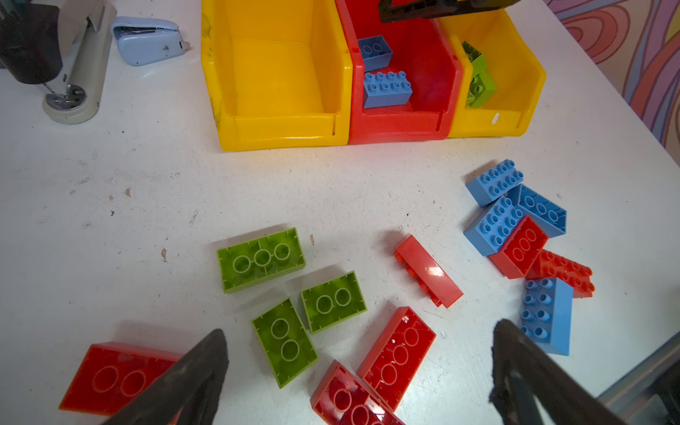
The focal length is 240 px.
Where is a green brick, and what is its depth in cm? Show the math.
Position in the image: (253, 261)
Edges: (221, 272), (300, 249)
Size in the image = √((300 − 221)² + (272 − 249)²) = 82 px
Actual size ≈ 6.3 cm
Distance from the camera = focal length × actual size / size in the image = 240 × 6.3 / 82 = 18.4 cm
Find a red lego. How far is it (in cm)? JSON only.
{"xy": [390, 365], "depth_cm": 18.4}
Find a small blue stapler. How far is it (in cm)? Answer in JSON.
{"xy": [149, 39], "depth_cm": 24.3}
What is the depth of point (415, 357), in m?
0.191
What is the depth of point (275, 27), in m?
0.292
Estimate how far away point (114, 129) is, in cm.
22.5
